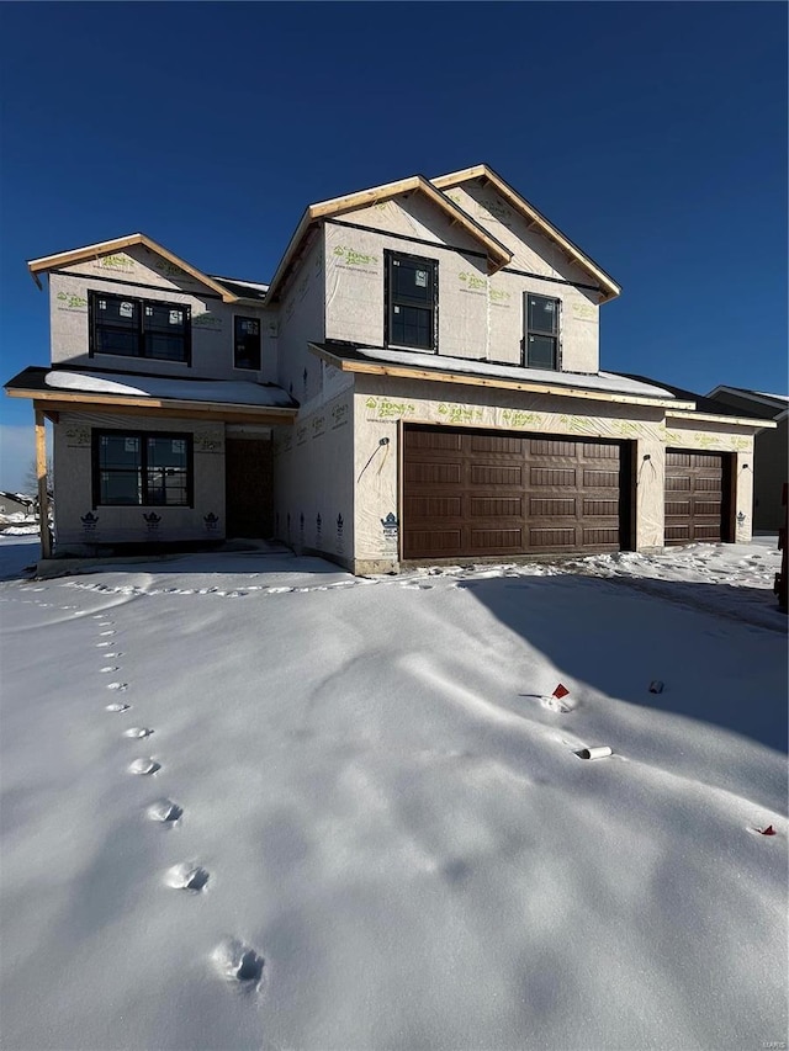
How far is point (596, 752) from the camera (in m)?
3.035
